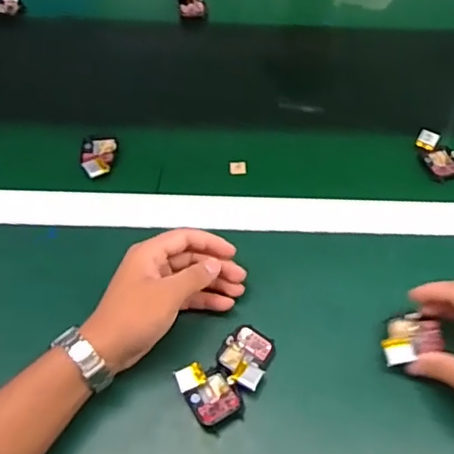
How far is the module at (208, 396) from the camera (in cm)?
44.8
